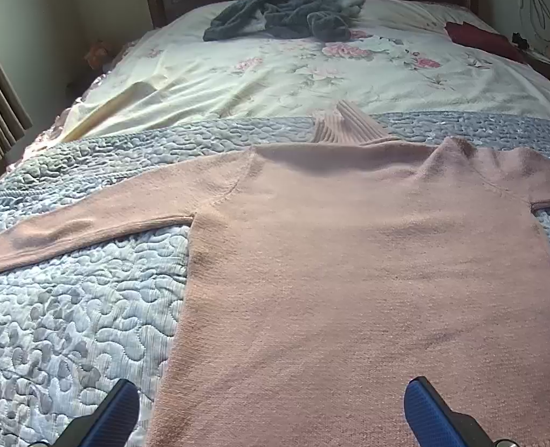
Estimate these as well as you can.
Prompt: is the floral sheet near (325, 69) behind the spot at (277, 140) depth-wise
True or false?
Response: True

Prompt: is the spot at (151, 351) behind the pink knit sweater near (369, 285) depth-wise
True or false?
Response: False

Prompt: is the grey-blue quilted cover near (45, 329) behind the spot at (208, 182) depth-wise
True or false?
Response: False

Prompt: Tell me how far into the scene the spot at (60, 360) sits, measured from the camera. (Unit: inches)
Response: Roughly 10.4 inches

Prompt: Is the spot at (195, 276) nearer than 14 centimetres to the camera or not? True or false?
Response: False

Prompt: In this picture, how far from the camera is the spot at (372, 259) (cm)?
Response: Roughly 34.7 centimetres

